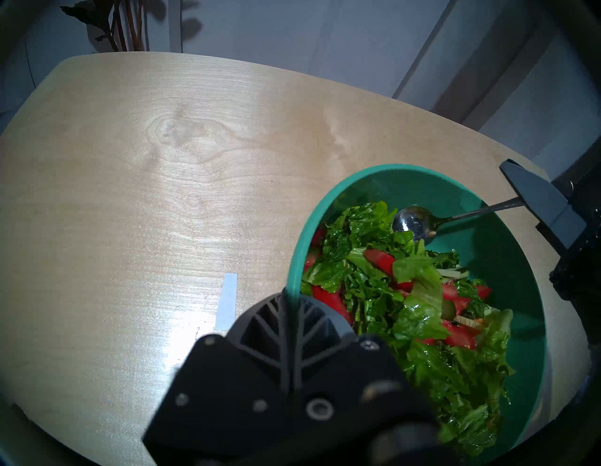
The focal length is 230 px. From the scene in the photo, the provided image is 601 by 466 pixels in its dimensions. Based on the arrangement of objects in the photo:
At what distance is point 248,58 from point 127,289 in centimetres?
154.9

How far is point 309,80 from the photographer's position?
1.135 feet

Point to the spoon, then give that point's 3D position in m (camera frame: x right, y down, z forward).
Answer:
(411, 222), at (0.105, -0.008, 0.201)

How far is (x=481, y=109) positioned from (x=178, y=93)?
2033mm

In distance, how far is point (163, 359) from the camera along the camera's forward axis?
148 millimetres

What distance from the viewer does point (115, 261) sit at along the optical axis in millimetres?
167

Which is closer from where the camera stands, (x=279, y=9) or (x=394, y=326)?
(x=394, y=326)

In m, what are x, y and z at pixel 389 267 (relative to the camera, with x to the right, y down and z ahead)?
(0.064, 0.025, 0.152)

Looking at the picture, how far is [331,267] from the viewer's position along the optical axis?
15.2 cm

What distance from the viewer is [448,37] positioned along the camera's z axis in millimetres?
1069

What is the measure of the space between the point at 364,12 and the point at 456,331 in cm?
137.3

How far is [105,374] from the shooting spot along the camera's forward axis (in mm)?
131

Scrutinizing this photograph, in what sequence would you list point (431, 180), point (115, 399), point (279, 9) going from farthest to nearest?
point (279, 9)
point (431, 180)
point (115, 399)

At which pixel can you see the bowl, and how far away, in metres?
[487,246], 0.192 metres

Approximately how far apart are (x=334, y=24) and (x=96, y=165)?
1.34 metres

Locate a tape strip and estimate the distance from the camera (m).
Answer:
(227,297), 0.178 m

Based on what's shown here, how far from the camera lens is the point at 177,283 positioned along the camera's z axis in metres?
0.17

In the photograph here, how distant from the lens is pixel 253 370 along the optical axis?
0.200 feet

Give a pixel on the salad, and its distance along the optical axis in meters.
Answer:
(412, 312), 0.139 meters

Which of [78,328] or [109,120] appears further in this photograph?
[109,120]

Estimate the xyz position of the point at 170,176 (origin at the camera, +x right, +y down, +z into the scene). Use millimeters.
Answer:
(-122, -54, 213)
